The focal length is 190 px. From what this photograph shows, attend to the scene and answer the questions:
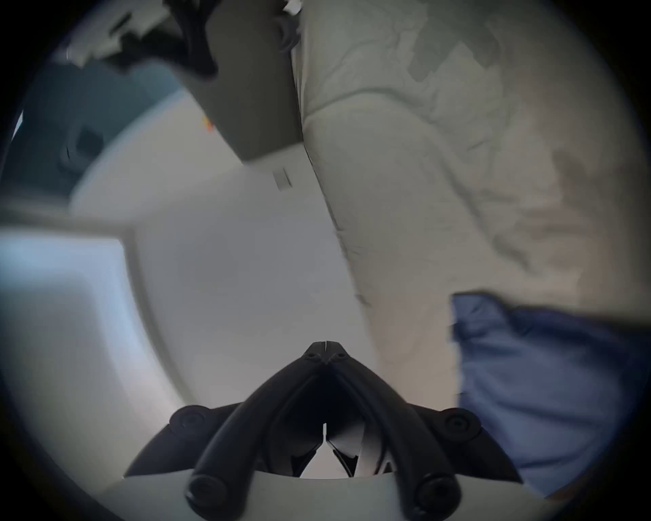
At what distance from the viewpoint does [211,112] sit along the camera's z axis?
0.675 m

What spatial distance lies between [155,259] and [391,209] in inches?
71.22

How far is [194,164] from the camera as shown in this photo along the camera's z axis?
1.129 meters

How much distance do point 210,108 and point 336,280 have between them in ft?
4.441

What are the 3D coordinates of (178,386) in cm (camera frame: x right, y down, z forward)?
(-138.6, 118.4, 120.7)

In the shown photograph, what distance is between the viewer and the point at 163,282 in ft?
4.056

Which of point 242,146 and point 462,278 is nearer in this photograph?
point 462,278

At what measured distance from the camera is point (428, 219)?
0.299m

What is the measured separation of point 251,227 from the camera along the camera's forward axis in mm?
1340

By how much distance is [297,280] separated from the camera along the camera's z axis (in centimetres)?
137.5

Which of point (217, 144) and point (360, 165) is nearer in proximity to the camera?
point (360, 165)

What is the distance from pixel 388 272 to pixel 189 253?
1452 mm

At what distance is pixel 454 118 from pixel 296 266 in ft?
4.226

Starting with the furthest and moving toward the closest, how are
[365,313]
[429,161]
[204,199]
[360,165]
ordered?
[204,199] > [365,313] > [360,165] > [429,161]

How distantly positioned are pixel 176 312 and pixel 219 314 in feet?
1.375

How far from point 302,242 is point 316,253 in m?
0.131

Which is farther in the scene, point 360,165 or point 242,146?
point 242,146

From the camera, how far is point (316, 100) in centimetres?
56.3

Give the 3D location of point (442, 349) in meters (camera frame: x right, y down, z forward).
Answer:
(0.252, 0.191, 0.340)

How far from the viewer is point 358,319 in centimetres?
113.4

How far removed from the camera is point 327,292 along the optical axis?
140.1cm

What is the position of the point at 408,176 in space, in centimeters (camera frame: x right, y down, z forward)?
(15.0, -15.3, 30.8)

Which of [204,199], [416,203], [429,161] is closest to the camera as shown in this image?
[429,161]
